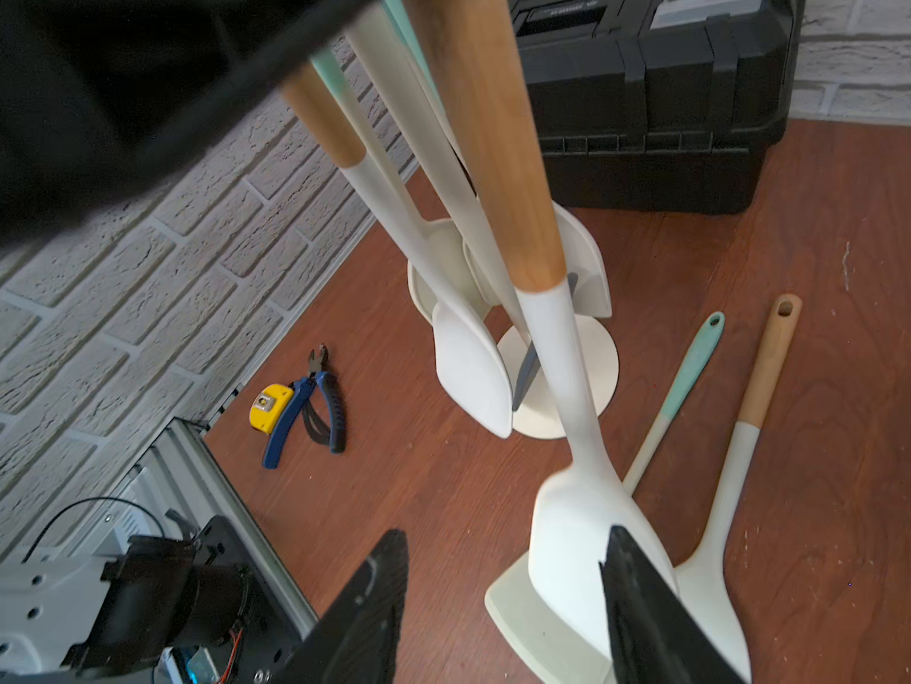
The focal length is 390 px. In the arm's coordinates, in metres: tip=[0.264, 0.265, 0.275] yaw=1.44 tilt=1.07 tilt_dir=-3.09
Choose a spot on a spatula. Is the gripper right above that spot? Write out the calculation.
Spatula: at (530, 166)
Spot straight below the gripper: (579, 574)
Offset right in the image ≈ 0.021 m, after correcting for the viewing angle (in raw pixels, the point is left of the landing spot)
Offset up in the image ≈ 0.072 m
Image right, in the arm's axes = (cos(yaw), sin(yaw)) = (cos(1.44), sin(1.44)) = (0.130, 0.991)
Image up, in the arm's axes = (-sin(yaw), cos(yaw)) = (-0.991, 0.130)
Move = offset right · image right + offset up · image up = 0.021 · (0.130, 0.991) + 0.072 · (-0.991, 0.130) = (-0.069, 0.030) m
New position = tip + move = (0.264, 0.265) + (-0.069, 0.030) = (0.195, 0.295) m
Distance to move = √((-0.069)² + 0.030²) = 0.075 m
Lined up (within 0.02 m)? 0.075 ≥ 0.02, so no
